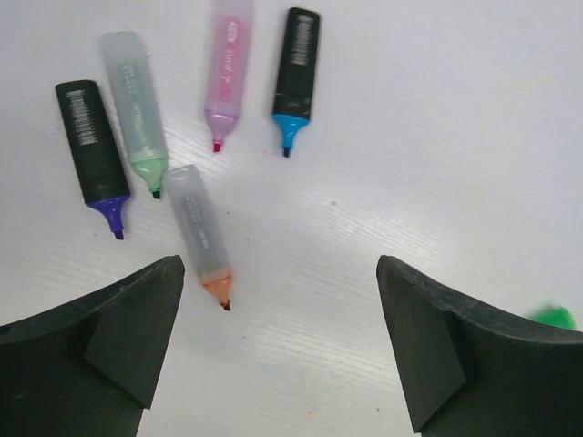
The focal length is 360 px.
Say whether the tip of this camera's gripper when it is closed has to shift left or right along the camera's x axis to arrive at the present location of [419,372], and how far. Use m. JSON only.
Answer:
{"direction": "right", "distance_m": 0.042}

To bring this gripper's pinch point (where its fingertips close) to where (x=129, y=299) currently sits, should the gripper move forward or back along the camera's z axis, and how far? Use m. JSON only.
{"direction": "back", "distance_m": 0.046}

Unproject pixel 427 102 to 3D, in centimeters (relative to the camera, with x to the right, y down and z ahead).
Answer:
(10.3, -9.4, 27.4)

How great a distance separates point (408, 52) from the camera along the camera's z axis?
267 millimetres

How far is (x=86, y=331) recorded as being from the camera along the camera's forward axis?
0.269 ft

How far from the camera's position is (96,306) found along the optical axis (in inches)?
3.58

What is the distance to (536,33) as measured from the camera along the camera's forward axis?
0.948ft

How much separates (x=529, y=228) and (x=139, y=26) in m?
0.340

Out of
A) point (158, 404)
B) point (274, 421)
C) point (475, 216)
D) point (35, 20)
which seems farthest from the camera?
point (475, 216)

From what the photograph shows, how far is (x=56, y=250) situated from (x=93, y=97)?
0.100 meters

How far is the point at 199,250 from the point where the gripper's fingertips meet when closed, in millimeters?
104

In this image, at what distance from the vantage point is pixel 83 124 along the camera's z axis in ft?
0.700

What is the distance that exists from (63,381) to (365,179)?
0.756 ft

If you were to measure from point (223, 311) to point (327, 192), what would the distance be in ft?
0.376

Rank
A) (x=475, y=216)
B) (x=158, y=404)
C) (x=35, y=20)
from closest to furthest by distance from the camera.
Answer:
1. (x=35, y=20)
2. (x=158, y=404)
3. (x=475, y=216)

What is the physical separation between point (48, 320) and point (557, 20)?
0.394 metres

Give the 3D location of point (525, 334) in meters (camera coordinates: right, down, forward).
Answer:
(0.043, 0.021, 0.066)

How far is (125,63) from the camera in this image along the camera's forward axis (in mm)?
221

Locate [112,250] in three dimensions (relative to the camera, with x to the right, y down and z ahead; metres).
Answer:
(-0.121, 0.018, 0.236)

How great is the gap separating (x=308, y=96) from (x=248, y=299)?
5.85 inches

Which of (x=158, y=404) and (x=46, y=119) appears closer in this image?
(x=46, y=119)

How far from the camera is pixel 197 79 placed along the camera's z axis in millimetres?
236

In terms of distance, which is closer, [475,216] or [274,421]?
[274,421]

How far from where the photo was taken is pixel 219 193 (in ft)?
0.811

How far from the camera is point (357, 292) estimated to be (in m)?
0.277

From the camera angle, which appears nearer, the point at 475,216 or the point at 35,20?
the point at 35,20

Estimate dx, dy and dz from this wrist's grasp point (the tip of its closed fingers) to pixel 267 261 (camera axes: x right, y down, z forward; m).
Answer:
(-0.014, 0.011, 0.110)
